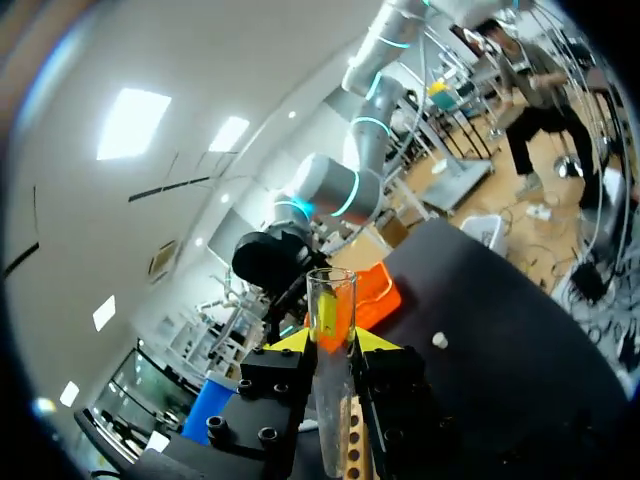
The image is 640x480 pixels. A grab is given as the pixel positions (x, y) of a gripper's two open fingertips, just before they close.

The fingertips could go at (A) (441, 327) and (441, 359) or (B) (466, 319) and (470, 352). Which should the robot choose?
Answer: A

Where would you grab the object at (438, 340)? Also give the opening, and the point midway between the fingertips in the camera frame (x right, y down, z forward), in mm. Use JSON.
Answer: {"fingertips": [[434, 351], [450, 334]], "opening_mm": 42, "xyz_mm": [201, 167, 319]}

